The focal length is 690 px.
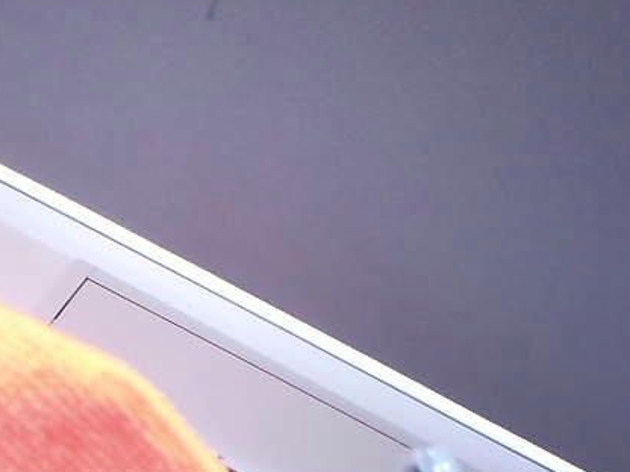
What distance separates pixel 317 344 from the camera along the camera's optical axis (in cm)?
47.8

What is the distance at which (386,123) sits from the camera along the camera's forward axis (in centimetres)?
37.7

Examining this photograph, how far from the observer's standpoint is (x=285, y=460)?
15.84 inches

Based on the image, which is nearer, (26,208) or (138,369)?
(138,369)

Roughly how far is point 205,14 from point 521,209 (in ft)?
0.668

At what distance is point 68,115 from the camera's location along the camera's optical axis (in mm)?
410

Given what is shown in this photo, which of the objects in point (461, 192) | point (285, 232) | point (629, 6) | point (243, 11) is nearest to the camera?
point (629, 6)

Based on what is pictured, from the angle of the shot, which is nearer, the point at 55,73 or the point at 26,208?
the point at 55,73

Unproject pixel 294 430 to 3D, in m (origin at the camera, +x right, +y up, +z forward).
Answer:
(-0.013, -0.118, 0.421)

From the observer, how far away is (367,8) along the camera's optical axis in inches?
13.62

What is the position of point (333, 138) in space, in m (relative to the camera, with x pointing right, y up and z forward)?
(0.011, 0.055, 0.387)

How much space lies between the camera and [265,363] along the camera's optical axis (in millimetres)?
449

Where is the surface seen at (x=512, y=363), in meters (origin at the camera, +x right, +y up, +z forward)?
(0.125, -0.081, 0.451)

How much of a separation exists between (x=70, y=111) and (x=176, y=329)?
15.1cm

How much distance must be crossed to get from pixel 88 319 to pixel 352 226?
0.168m

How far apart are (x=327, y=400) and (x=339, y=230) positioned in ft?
0.377

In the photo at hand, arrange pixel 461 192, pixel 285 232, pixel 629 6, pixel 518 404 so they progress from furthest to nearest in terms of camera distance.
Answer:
pixel 518 404 → pixel 285 232 → pixel 461 192 → pixel 629 6

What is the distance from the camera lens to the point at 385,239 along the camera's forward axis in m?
0.417

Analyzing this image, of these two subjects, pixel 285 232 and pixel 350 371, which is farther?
pixel 350 371

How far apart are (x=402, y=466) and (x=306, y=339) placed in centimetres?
10.1

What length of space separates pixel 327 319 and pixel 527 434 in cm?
15.8

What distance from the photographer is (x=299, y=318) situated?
0.464 meters

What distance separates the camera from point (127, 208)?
17.30 inches
